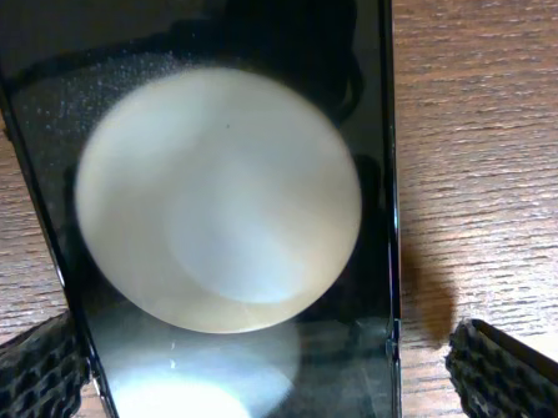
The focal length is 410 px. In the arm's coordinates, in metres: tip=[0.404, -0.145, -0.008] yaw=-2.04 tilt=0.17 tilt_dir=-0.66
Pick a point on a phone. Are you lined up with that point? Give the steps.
Phone: at (89, 31)
Where the gripper would land: (276, 334)
Offset right in the picture ≈ -0.036 m
Offset up in the picture ≈ 0.067 m
Picture right, in the arm's axes = (cos(yaw), sin(yaw)) = (cos(-2.04), sin(-2.04)) = (-0.452, -0.892)
Picture up, in the arm's axes = (-sin(yaw), cos(yaw)) = (0.892, -0.452)
Move = offset right × picture right + offset up × picture up = -0.036 × (-0.452, -0.892) + 0.067 × (0.892, -0.452) = (0.076, 0.002) m
Target = tip + move = (0.404, -0.145) + (0.076, 0.002) = (0.480, -0.143) m
Distance to move = √(0.076² + 0.002²) = 0.076 m
Lined up (within 0.02 m)? 0.076 ≥ 0.02, so no
